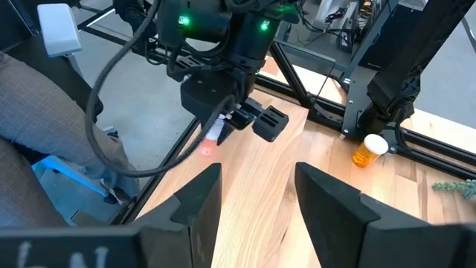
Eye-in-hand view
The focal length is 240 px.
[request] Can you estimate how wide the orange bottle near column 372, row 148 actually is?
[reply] 1.7 in.
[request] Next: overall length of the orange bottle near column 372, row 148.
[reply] 3.0 in.
